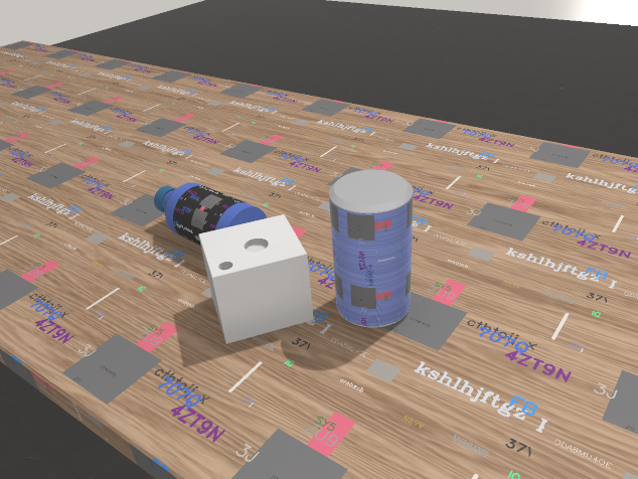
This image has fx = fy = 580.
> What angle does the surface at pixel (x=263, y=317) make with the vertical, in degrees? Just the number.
0
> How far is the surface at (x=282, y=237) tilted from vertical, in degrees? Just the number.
90
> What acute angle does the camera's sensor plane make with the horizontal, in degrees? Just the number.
57
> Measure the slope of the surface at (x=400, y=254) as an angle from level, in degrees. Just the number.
90
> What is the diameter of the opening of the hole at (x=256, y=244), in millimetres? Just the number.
21
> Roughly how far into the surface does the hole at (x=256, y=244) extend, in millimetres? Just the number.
6
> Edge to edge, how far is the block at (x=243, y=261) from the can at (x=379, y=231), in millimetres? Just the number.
23
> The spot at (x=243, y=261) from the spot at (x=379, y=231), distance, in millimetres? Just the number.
115
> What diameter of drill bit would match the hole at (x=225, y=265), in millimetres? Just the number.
12
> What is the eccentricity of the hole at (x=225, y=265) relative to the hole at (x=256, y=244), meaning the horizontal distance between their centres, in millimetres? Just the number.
35
